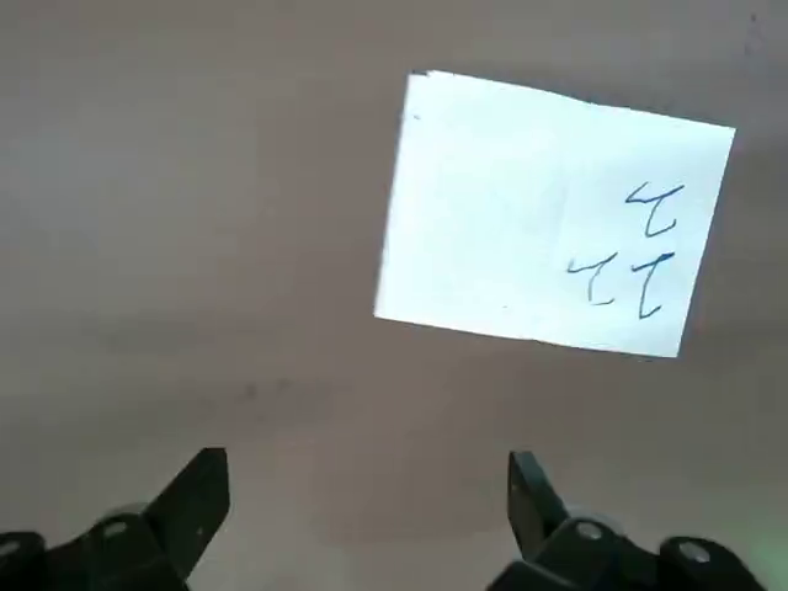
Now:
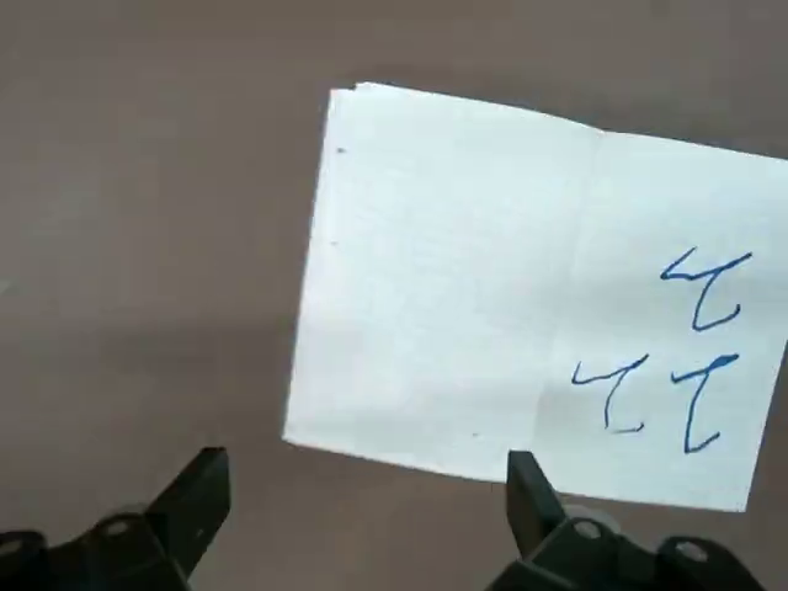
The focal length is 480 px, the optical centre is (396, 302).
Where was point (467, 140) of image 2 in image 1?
[500, 111]
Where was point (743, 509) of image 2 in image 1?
[676, 354]
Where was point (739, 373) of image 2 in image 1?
[675, 265]
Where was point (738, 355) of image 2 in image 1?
[674, 253]
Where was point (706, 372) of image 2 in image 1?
[654, 264]
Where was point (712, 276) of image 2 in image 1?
[658, 200]
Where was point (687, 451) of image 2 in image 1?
[641, 317]
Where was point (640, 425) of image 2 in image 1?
[611, 299]
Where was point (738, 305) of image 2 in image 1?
[675, 220]
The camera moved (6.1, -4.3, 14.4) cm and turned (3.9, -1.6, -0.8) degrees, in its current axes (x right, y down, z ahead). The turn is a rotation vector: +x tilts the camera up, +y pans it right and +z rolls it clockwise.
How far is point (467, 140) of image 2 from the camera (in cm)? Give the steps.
In image 1: (500, 111)
Lens distortion: small
Without the rotation = (500, 111) rotated by (-3.9, 1.6, 0.8) degrees = (514, 148)
Disparity in x = 514 − 467 = 47 px
Pixels from centre = 514 − 396 = 118 px
Depth = (focal length × move right − pixels from centre × move ahead) / disparity = (480 × 6.1 − 118 × 14.4) / 47 = (2928 − 1699.2) / 47 = 1228.8 / 47 = 26.1 cm
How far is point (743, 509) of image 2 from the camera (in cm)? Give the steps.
In image 1: (676, 354)
Lens distortion: small
Without the rotation = (676, 354) rotated by (-3.9, 1.6, 0.8) degrees = (696, 393)
Disparity in y = 393 − 509 = -116 px
Pixels from centre = 393 − 302 = 91 px
Depth = (focal length × move down − pixels from centre × move ahead) / disparity = (480 × (-4.3) − 91 × 14.4) / (-116) = (-2064 − 1310.4) / (-116) = -3374.4 / (-116) = 29.1 cm
